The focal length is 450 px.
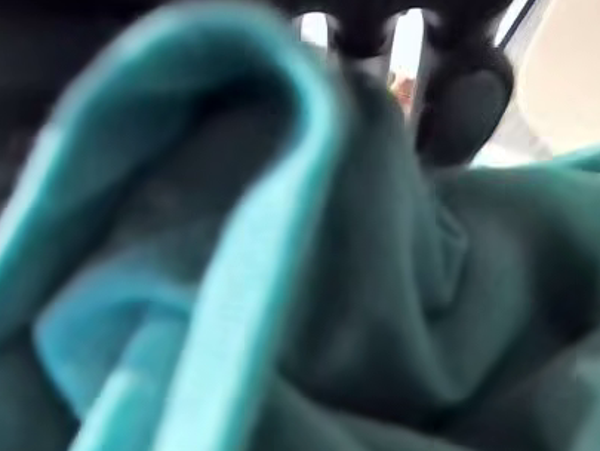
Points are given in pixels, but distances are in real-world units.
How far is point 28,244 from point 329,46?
6.3cm

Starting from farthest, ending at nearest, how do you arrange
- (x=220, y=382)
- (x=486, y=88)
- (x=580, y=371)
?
(x=486, y=88), (x=580, y=371), (x=220, y=382)

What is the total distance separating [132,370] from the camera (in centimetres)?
5.0

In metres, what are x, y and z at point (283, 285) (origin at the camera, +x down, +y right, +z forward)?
(0.006, -0.002, 0.047)

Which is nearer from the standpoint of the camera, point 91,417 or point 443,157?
point 91,417

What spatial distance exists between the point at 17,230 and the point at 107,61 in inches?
0.89

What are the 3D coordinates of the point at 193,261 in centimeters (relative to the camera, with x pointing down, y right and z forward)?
(0.4, -1.2, 5.3)

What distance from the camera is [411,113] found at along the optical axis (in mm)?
102

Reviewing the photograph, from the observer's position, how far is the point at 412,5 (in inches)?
3.13

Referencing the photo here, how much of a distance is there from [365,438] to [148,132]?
4.5 centimetres

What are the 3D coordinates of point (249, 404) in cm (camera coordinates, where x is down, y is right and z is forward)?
(1.8, -0.5, 4.6)

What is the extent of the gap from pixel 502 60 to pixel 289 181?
0.081 meters

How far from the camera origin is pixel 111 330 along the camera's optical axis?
5.4 cm

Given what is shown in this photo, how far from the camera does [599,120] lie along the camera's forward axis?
0.307m

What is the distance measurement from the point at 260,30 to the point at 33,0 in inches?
0.83

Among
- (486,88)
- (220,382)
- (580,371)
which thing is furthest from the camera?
(486,88)

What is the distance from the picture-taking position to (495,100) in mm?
103

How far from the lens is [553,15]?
0.289 metres

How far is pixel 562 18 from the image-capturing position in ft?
0.940

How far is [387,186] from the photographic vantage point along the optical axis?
5.8 centimetres

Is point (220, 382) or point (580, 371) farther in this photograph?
point (580, 371)

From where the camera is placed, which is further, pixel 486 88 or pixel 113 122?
pixel 486 88
